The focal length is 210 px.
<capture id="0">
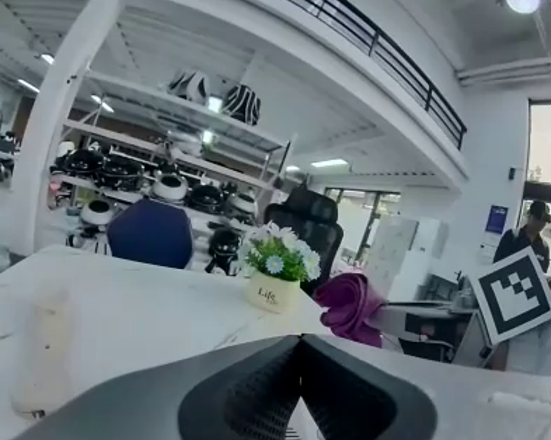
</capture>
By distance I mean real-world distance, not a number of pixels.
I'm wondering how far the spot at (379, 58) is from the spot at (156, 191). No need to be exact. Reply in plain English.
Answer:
About 3.1 m, straight-line.
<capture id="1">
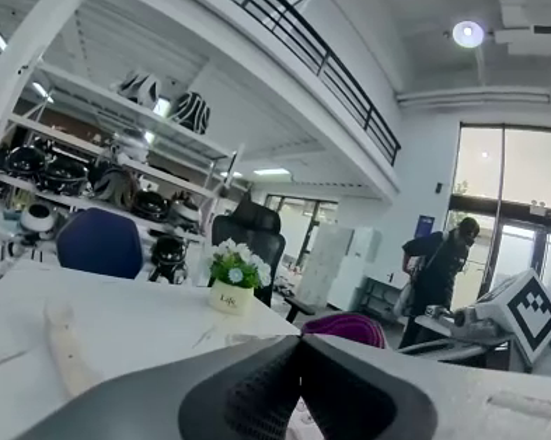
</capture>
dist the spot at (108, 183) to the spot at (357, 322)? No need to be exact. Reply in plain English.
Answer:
Roughly 2.1 m in a straight line.
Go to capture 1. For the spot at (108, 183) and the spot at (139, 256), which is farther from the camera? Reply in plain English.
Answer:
the spot at (108, 183)
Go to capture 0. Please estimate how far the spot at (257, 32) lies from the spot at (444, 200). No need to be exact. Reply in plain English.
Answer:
3.8 m
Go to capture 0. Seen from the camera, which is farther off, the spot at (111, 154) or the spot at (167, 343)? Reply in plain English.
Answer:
The spot at (111, 154) sits farther back.
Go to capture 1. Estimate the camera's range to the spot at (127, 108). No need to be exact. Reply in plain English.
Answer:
It's 1.5 m away.
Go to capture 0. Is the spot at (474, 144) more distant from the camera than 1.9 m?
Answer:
yes
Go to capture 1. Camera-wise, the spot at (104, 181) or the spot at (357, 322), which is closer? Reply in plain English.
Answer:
The closer one is the spot at (357, 322).
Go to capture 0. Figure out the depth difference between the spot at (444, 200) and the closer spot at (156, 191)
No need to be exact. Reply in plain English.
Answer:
The spot at (444, 200) is farther by 1.5 m.
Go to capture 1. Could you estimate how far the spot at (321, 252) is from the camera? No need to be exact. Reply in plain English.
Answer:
I'd say 4.3 m.
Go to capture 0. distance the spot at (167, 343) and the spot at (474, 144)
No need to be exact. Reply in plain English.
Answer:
Somewhere around 4.7 m.
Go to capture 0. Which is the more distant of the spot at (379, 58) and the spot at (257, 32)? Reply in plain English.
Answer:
The spot at (379, 58) is further away.
